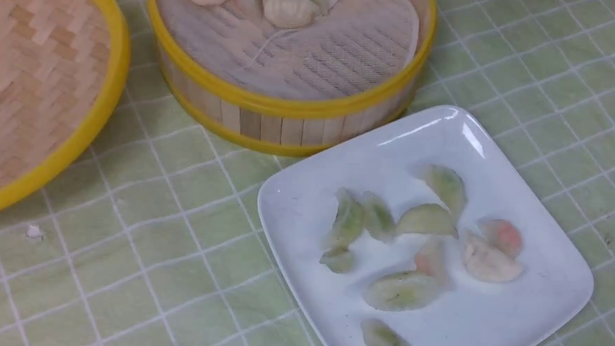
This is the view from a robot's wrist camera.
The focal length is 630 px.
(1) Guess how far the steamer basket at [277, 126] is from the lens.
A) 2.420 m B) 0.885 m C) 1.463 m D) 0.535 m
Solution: D
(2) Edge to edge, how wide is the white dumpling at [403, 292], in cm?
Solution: 3.2 cm
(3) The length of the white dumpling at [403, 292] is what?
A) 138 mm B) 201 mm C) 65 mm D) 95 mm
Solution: C
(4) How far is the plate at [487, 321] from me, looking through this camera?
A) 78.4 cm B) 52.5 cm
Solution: B
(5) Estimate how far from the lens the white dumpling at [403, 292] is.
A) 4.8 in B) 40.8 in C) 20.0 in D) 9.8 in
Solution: C
